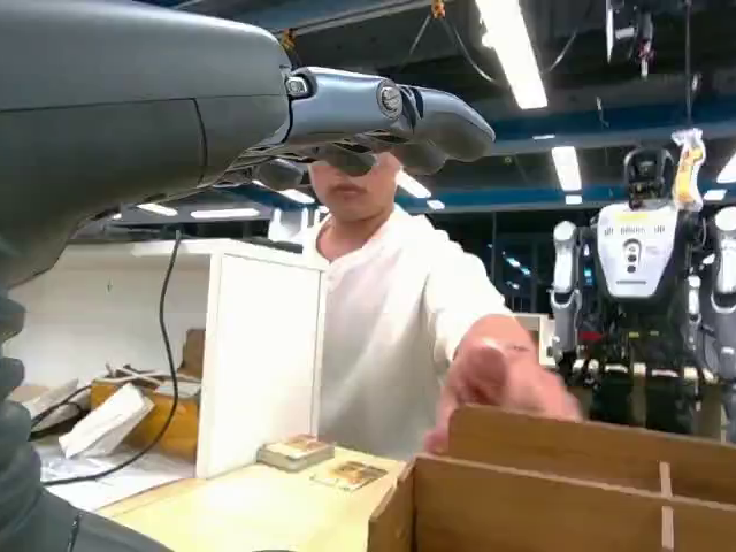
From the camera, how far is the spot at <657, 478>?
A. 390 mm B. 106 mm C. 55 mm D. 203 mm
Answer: D
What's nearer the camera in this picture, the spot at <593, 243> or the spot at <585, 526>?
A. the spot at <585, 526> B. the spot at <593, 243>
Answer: A
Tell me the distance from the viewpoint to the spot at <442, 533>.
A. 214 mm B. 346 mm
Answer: A
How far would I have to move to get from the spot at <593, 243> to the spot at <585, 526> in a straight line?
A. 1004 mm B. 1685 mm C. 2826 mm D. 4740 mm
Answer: B
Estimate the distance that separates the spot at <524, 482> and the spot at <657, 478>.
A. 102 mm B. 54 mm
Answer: B
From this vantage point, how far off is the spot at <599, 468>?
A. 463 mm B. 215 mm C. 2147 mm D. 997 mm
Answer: B
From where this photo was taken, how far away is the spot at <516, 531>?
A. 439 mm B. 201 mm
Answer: B
